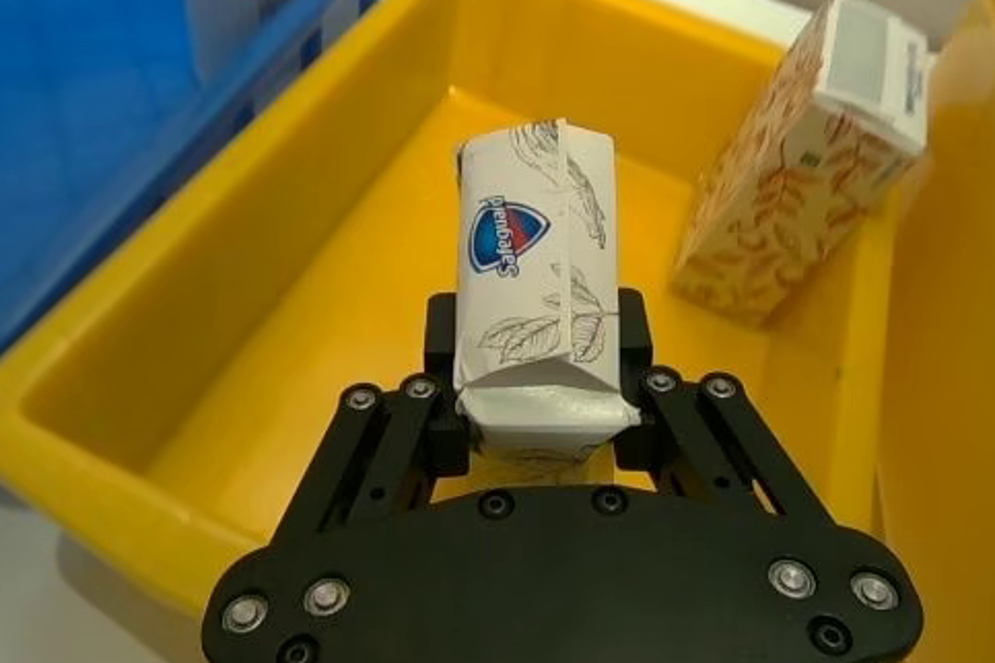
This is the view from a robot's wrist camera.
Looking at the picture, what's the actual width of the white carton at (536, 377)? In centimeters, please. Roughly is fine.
The white carton at (536, 377): about 3 centimeters.
